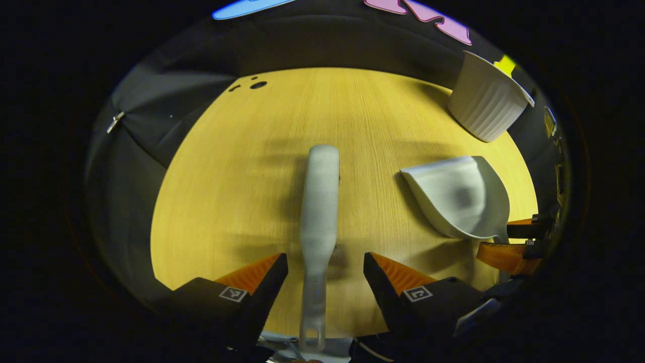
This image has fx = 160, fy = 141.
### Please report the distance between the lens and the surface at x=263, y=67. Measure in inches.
From where the picture was taken, the surface at x=263, y=67 is about 14.5 inches away.

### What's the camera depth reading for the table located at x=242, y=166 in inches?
The scene depth at the table located at x=242, y=166 is 8.2 inches.

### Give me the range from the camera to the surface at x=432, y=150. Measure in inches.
The scene depth at the surface at x=432, y=150 is 8.4 inches.

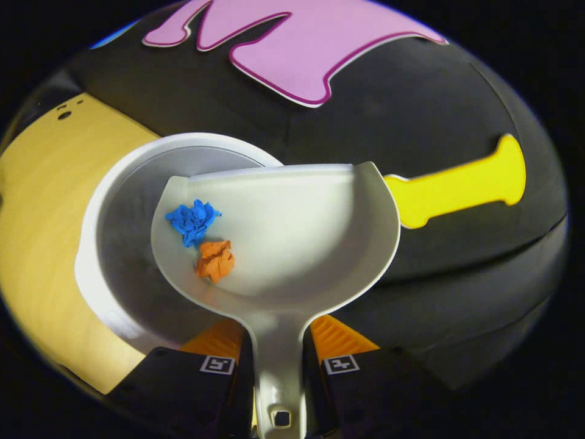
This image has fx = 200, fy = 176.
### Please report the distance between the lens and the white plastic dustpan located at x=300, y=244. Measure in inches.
From where the picture was taken, the white plastic dustpan located at x=300, y=244 is about 6.7 inches away.

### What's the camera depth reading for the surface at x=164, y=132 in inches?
The scene depth at the surface at x=164, y=132 is 10.1 inches.

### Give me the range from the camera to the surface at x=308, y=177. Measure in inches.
The scene depth at the surface at x=308, y=177 is 7.2 inches.

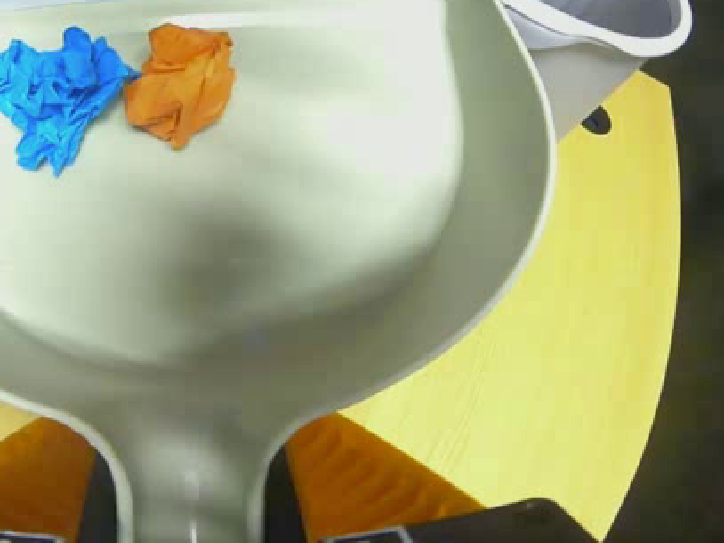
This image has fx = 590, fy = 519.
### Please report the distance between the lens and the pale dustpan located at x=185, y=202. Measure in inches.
From where the picture was taken, the pale dustpan located at x=185, y=202 is about 6.1 inches away.

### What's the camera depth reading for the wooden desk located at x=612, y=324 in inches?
The scene depth at the wooden desk located at x=612, y=324 is 14.1 inches.

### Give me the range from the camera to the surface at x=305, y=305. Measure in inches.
The scene depth at the surface at x=305, y=305 is 6.2 inches.

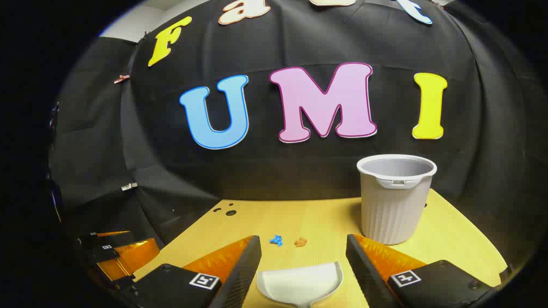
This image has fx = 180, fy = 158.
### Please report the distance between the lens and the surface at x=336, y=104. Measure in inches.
From where the picture was taken, the surface at x=336, y=104 is about 22.6 inches away.

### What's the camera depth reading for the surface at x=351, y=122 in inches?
The scene depth at the surface at x=351, y=122 is 22.8 inches.

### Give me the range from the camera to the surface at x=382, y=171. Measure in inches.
The scene depth at the surface at x=382, y=171 is 18.9 inches.

